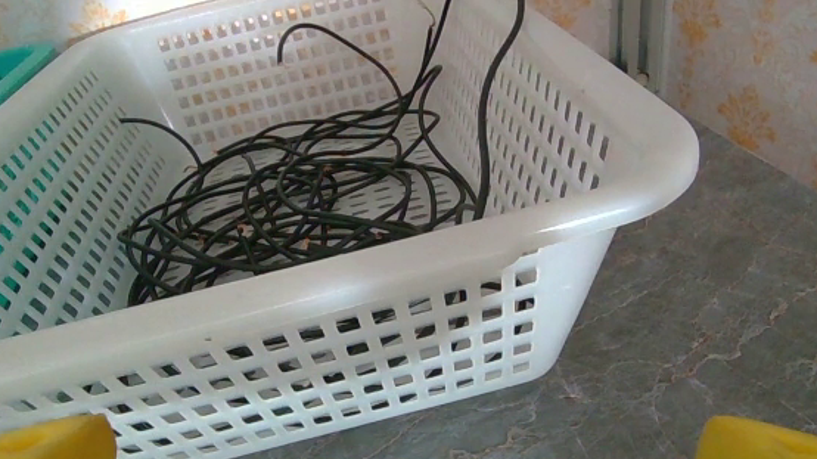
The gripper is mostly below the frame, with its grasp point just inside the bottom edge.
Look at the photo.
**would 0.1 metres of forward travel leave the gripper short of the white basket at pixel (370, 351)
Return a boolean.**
false

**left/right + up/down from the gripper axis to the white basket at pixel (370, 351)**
left by 0.011 metres and down by 0.035 metres

